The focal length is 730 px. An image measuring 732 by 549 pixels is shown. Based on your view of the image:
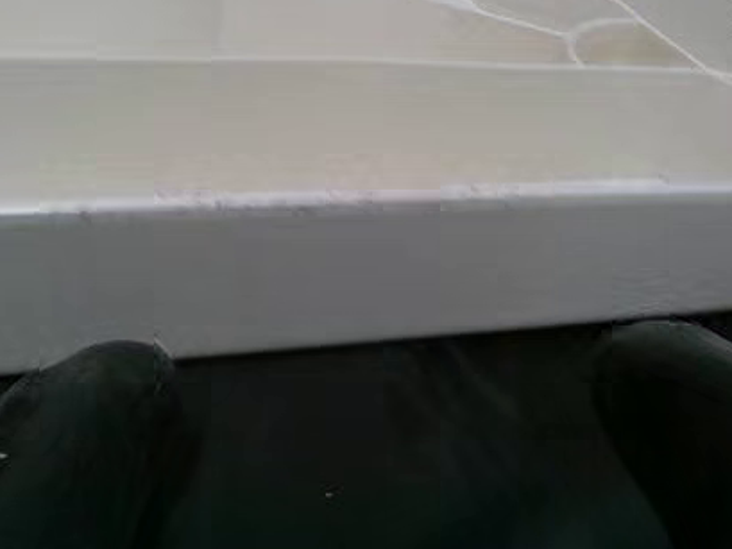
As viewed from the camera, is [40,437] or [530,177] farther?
[530,177]

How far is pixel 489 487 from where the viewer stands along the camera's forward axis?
0.110 metres

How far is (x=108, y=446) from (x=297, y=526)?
38 mm

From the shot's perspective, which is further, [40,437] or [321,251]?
[321,251]

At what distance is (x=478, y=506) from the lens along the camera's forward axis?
108mm

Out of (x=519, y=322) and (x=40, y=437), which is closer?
(x=40, y=437)

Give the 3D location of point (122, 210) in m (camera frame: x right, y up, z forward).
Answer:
(-0.031, 0.008, 0.090)

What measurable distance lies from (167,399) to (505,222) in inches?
2.29

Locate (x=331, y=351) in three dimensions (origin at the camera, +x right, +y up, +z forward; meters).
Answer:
(-0.006, -0.013, 0.124)

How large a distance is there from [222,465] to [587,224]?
0.068m

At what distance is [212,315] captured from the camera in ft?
0.354

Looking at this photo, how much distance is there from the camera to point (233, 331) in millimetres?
112

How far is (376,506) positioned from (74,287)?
0.174ft

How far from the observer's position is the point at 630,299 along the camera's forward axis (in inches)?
5.26

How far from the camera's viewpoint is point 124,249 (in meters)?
0.094

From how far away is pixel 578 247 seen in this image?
0.401 ft

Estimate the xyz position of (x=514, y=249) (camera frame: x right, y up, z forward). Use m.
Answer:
(0.024, 0.004, 0.118)

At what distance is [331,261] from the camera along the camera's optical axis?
0.353 feet

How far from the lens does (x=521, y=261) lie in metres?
0.121

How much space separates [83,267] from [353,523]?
52mm
